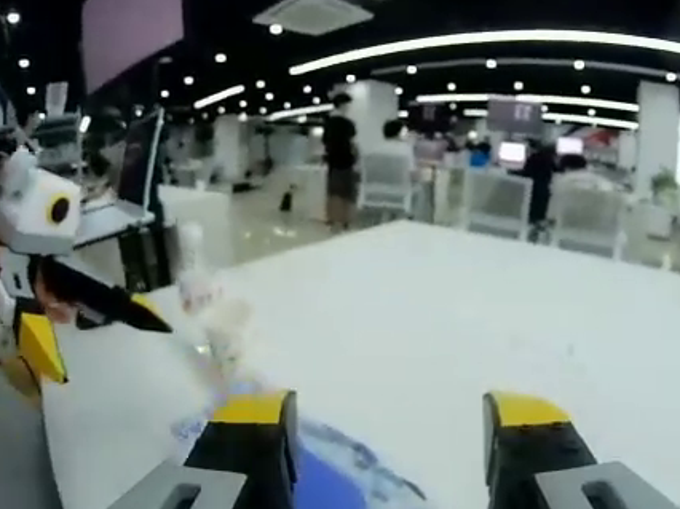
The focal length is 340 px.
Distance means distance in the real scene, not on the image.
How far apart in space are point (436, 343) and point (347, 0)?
3.354m

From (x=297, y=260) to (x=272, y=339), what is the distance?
0.366 meters

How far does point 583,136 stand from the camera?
13.698 ft

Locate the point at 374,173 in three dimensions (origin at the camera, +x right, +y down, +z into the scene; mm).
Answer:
(301, -735, 2986)

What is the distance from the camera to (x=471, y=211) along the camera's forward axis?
2.332m

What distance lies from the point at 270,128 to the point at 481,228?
12.999 ft

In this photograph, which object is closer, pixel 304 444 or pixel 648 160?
pixel 304 444

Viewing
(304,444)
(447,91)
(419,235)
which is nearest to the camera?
(304,444)

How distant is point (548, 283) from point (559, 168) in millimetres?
1765

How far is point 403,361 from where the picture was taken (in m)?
0.424

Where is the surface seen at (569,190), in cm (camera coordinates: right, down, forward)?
(141.2, -40.0, 173.2)

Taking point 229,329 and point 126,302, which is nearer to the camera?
point 126,302

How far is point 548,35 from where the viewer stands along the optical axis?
9.324 feet

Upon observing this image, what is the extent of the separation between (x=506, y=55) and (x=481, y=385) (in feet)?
17.730

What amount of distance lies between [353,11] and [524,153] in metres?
2.274

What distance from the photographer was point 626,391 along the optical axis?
284 mm

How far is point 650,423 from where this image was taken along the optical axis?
221 millimetres

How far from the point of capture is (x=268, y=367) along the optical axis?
0.420m

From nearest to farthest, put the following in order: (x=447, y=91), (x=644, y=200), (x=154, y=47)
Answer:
(x=154, y=47)
(x=644, y=200)
(x=447, y=91)

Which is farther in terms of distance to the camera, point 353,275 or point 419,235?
point 419,235

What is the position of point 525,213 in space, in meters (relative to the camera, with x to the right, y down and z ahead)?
(1.195, -0.269, 1.944)

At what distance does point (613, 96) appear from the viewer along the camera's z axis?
3694mm

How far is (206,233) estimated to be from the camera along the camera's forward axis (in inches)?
81.36
